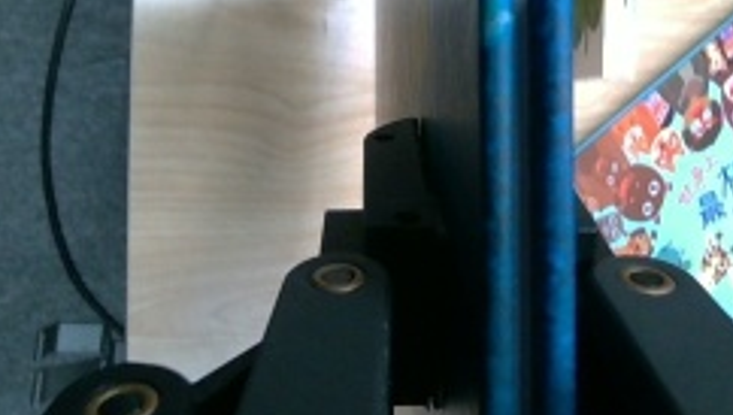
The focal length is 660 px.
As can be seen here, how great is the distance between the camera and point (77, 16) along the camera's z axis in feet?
2.95

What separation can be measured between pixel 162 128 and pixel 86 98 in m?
0.64

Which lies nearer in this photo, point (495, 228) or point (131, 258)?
point (495, 228)

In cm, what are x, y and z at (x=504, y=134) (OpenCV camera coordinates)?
(1.4, -0.7, 6.5)

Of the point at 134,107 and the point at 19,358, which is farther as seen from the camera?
the point at 19,358

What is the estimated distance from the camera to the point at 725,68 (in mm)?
483

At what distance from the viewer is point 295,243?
398 mm

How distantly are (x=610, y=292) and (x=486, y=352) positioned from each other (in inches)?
0.68

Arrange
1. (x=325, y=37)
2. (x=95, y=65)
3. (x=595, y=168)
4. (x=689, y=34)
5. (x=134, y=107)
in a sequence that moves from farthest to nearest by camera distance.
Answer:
(x=95, y=65), (x=689, y=34), (x=595, y=168), (x=325, y=37), (x=134, y=107)

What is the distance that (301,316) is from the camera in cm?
7.2

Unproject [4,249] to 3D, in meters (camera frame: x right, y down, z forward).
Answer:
(-0.496, 0.057, 0.918)

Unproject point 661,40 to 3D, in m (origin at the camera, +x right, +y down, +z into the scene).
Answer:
(0.223, -0.126, 0.482)

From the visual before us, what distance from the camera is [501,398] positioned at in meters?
0.07

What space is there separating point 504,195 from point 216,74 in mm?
320

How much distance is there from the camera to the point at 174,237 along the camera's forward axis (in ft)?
1.22

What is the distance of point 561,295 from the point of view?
0.213 ft

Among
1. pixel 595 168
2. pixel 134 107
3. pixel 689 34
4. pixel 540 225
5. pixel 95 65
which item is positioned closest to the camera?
pixel 540 225

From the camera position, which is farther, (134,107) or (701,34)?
(701,34)

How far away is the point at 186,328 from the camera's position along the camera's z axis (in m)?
0.38

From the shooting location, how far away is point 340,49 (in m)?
0.39

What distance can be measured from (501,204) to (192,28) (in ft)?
1.06

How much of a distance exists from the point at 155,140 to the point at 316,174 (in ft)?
0.31

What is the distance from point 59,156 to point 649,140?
781 mm
